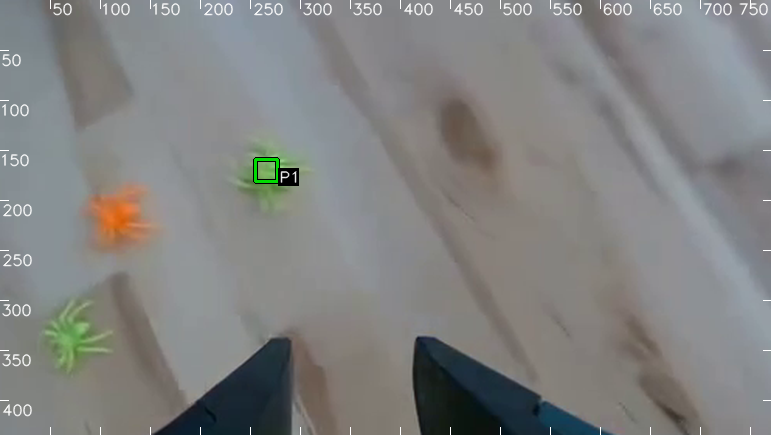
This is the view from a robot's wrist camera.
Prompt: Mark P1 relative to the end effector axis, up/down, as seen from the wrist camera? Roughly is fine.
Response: Up: 2 cm.

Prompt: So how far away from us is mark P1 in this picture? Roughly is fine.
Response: 22 cm.

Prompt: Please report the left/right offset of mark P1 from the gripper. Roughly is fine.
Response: Left: 3 cm.

